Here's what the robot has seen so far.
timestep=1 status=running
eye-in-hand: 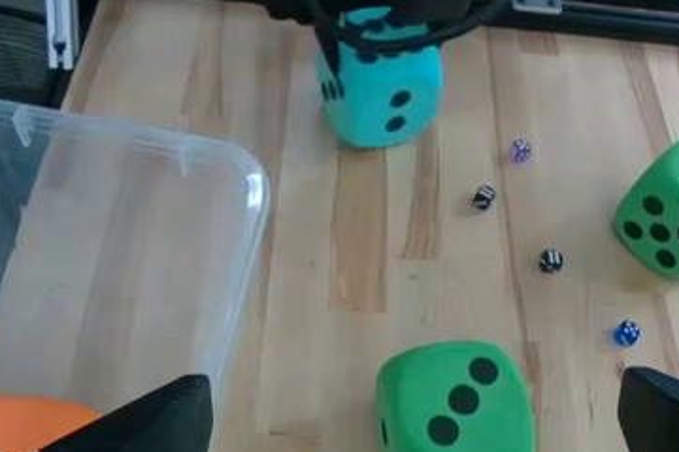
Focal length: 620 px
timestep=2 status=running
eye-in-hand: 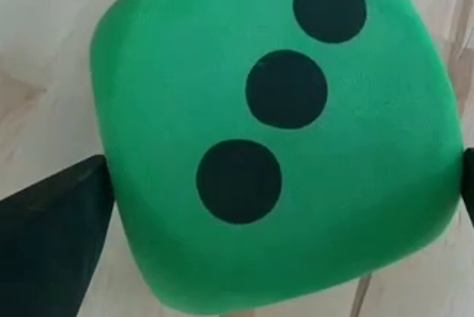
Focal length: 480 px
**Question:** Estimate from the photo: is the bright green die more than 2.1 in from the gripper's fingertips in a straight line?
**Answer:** No

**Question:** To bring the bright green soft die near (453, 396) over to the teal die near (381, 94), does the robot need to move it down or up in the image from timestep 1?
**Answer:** Up

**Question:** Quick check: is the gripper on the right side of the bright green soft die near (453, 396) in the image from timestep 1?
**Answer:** No

